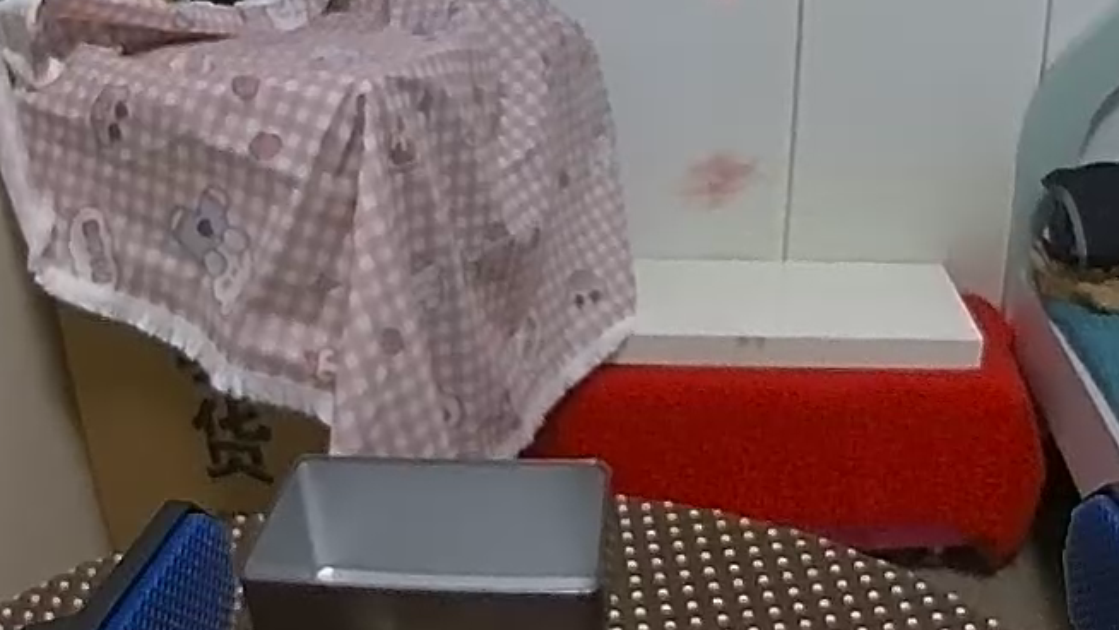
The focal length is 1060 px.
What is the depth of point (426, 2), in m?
1.411
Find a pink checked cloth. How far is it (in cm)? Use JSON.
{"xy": [348, 185], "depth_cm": 95.5}
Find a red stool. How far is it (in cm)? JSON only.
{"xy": [861, 456], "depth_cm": 146.2}
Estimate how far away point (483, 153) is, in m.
1.193
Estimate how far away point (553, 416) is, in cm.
147.2
